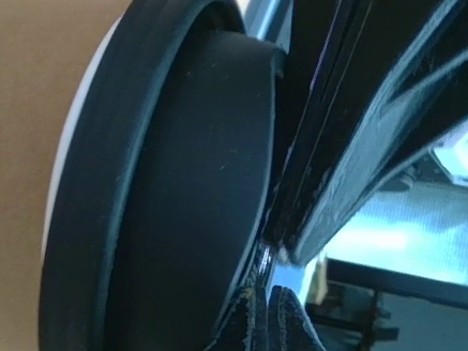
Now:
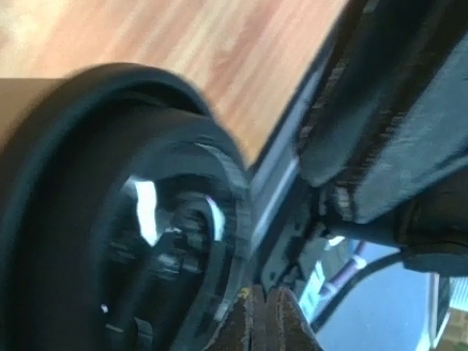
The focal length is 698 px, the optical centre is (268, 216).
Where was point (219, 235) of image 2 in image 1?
moved
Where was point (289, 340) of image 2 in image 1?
on the gripper
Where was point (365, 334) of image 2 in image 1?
hidden
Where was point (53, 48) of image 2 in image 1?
out of view
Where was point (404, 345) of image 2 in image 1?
hidden
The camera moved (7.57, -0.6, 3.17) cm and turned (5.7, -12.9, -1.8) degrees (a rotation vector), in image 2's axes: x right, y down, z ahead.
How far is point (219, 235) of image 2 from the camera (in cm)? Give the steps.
In image 1: it moved, so can't triangulate
Depth by eye ≈ 15.7 cm
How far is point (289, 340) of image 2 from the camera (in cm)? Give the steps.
In image 1: it moves with the camera, so can't triangulate
Depth by eye ≈ 10.8 cm
